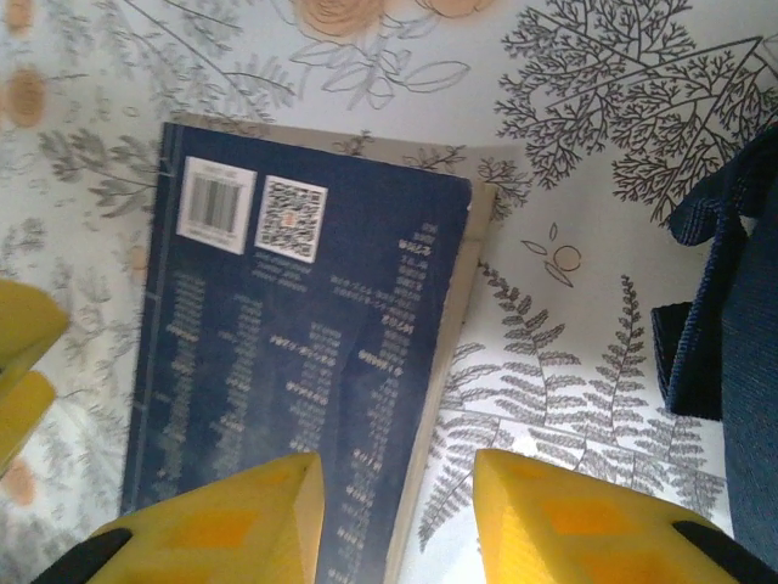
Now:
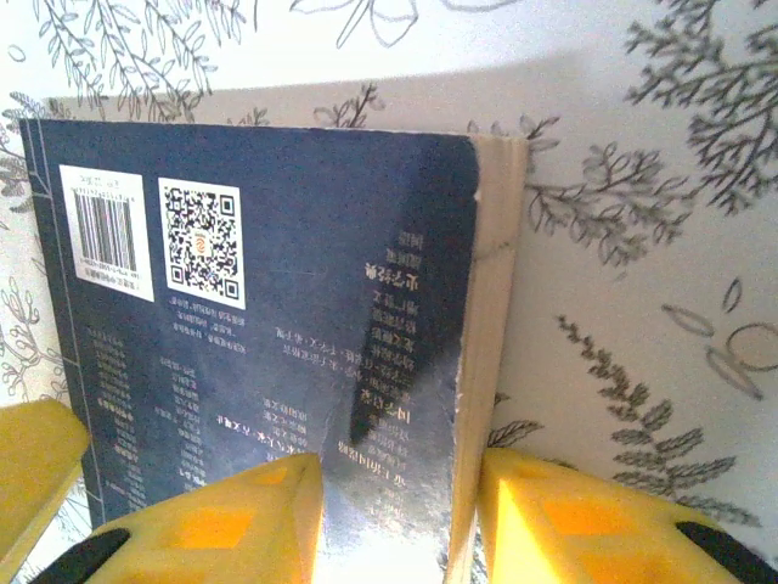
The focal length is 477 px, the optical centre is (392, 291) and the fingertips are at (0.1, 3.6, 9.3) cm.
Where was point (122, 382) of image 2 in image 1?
[195, 312]
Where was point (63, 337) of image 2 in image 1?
[151, 277]
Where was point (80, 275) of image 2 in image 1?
[182, 233]
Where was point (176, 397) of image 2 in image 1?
[240, 323]
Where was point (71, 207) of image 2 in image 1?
[189, 185]
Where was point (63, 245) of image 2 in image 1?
[174, 210]
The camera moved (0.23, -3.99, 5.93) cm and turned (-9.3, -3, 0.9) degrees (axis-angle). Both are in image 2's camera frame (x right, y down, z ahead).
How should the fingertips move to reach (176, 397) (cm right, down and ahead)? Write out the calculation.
In image 1: (240, 323)
Lens distortion: small
Without the rotation = (240, 323) rotated by (9.3, 3, -0.9) degrees = (267, 248)
Parallax in y = 248 - 397 = -149 px
Pixels from centre = 248 - 291 = -43 px
Depth = (focal length × move down - pixels from centre × move ahead) / parallax = (477 × (-3.99) - (-43) × 5.93) / (-149) = (-1903.23 - (-254.99)) / (-149) = -1648.24 / (-149) = 11.1 cm
Right of the camera = (x - centre x) × depth / focal length = (176 - 392) × 11.1 / 477 = -5.0 cm
Down from the camera = (y - centre y) × depth / focal length = (397 - 291) × 11.1 / 477 = 2.5 cm
Offset = (right, down, depth) - fingertips = (-5.0, 2.5, 11.1) - (0.1, 3.6, 9.3) = (-5.1, -1.1, 1.8) cm
Would closing now pinch that exact spot? no
